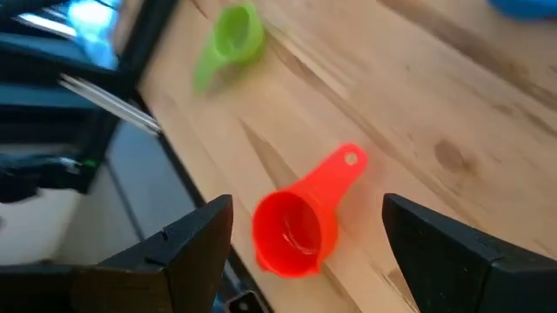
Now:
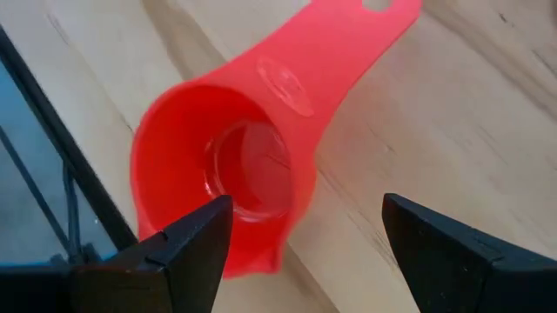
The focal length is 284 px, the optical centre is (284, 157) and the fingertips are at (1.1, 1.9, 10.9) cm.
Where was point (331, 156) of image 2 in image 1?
[347, 220]
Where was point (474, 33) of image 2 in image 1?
[405, 161]
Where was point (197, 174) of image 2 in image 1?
[279, 230]
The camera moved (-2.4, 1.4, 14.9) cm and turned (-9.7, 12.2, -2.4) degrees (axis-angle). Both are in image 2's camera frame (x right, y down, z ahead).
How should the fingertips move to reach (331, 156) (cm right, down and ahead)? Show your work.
Match in image 1: (347, 220)
Lens distortion: small
Corrected for the turn = (347, 220) rotated by (9.7, -12.2, 2.4) degrees = (283, 171)
Shift in x = 283 - 331 = -48 px
Pixels from centre = 283 - 284 = -1 px
Depth = (focal length * move right - pixels from centre * move ahead) / shift = (284 * (-2.4) - (-1) * 14.9) / (-48) = (-681.6 - (-14.9)) / (-48) = -666.7 / (-48) = 13.9 cm
Right of the camera = (x - centre x) * depth / focal length = (331 - 284) * 13.9 / 284 = 2.3 cm
Down from the camera = (y - centre y) * depth / focal length = (156 - 157) * 13.9 / 284 = 0.0 cm
Offset = (right, down, depth) - fingertips = (2.3, 0.0, 13.9) - (1.1, 1.9, 10.9) = (1.2, -1.9, 3.0) cm
Would closing now pinch that exact spot? no
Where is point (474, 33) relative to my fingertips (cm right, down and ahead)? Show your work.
Match in image 1: (405, 161)
Lens distortion: small
Corrected for the turn = (405, 161) rotated by (9.7, -12.2, 2.4) degrees = (340, 117)
Shift in x = 340 - 474 = -134 px
Pixels from centre = 340 - 284 = 56 px
Depth = (focal length * move right - pixels from centre * move ahead) / shift = (284 * (-2.4) - 56 * 14.9) / (-134) = (-681.6 - 834.4) / (-134) = -1516 / (-134) = 11.3 cm
Right of the camera ~ 7.7 cm
Down from the camera ~ -5.0 cm
Offset = (right, down, depth) - fingertips = (7.7, -5.0, 11.3) - (1.1, 1.9, 10.9) = (6.6, -6.9, 0.4) cm
Would closing now pinch that exact spot? no
